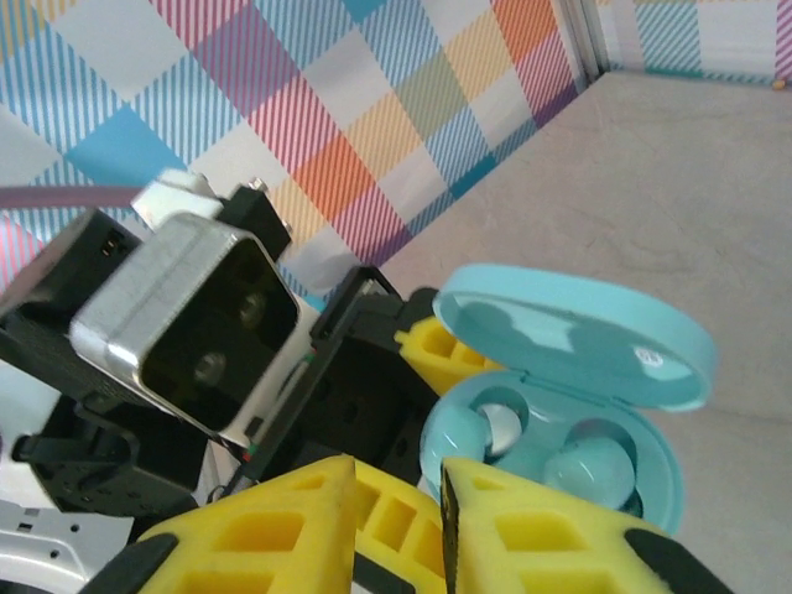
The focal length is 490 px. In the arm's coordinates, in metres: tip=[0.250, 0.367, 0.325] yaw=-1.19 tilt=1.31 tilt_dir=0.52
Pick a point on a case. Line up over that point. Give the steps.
Case: pixel (557, 408)
Where the gripper would land: below the picture
Offset right in the picture: about 0.029 m
Offset up in the picture: about 0.025 m
Picture right, in the arm's axes = (cos(yaw), sin(yaw)) = (cos(-1.19), sin(-1.19)) = (0.372, -0.928)
Picture up, in the arm's axes = (-sin(yaw), cos(yaw)) = (0.928, 0.372)
Move = offset right * picture right + offset up * picture up = 0.029 * (0.372, -0.928) + 0.025 * (0.928, 0.372) = (0.034, -0.018) m
Goal = tip + move = (0.250, 0.367) + (0.034, -0.018) = (0.284, 0.349) m
Length of the move = sqrt(0.034^2 + (-0.018)^2) = 0.038 m
Lined up to begin with (within 0.02 m)? 0.038 >= 0.02, so no
